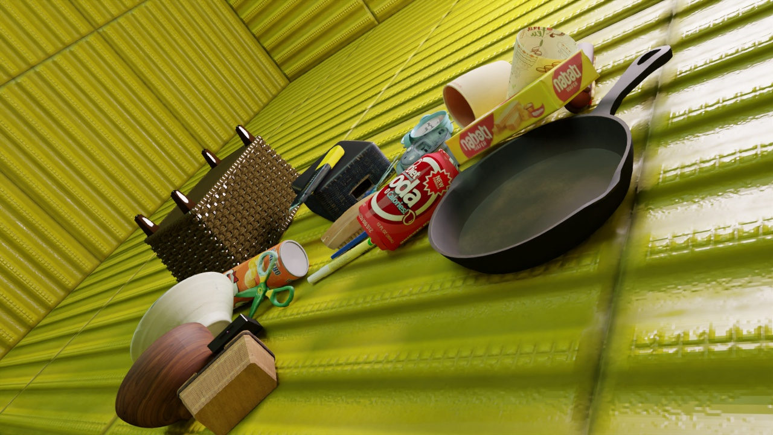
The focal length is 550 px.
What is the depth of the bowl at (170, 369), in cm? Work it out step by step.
Opposite edges: (181, 324), (148, 428)
Real size across the view: about 14.0 cm
Size in the image = sqrt((181 - 148)^2 + (428 - 324)^2) = 109 px
Distance from the camera = focal length * real size / size in the image = 550 * 14.0 / 109 = 70.6 cm
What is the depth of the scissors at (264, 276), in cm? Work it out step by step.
Opposite edges: (260, 254), (286, 306)
Real size across the view: about 8.9 cm
Size in the image = sqrt((286 - 260)^2 + (306 - 254)^2) = 58 px
Distance from the camera = focal length * real size / size in the image = 550 * 8.9 / 58 = 84.4 cm
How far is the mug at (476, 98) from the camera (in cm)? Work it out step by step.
Opposite edges: (446, 107), (510, 65)
Real size across the view: about 12.4 cm
Size in the image = sqrt((510 - 446)^2 + (107 - 65)^2) = 77 px
Distance from the camera = focal length * real size / size in the image = 550 * 12.4 / 77 = 88.6 cm
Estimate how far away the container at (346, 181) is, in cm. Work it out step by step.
Opposite edges: (291, 206), (368, 141)
Real size across the view: about 18.8 cm
Size in the image = sqrt((368 - 291)^2 + (206 - 141)^2) = 101 px
Distance from the camera = focal length * real size / size in the image = 550 * 18.8 / 101 = 102.4 cm
